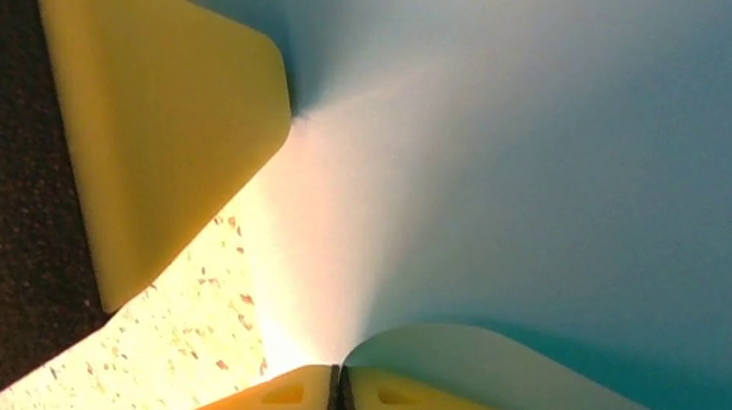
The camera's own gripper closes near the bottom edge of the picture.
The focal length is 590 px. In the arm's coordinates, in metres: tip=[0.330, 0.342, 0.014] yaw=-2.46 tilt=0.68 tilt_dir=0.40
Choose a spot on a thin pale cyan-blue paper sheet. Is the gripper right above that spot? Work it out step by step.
Thin pale cyan-blue paper sheet: pixel (538, 14)
Where the gripper would land: (352, 384)
Offset right in the picture ≈ 0.025 m
Offset up in the picture ≈ 0.058 m
Picture right, in the arm's axes = (cos(yaw), sin(yaw)) = (cos(-2.46), sin(-2.46)) = (-0.777, -0.630)
Picture up, in the arm's axes = (-sin(yaw), cos(yaw)) = (0.630, -0.777)
Move = offset right · picture right + offset up · picture up = 0.025 · (-0.777, -0.630) + 0.058 · (0.630, -0.777) = (0.017, -0.061) m
New position = tip + move = (0.330, 0.342) + (0.017, -0.061) = (0.347, 0.281) m
Distance to move = √(0.017² + (-0.061)²) = 0.063 m
Lined up (within 0.02 m)? 0.063 ≥ 0.02, so no
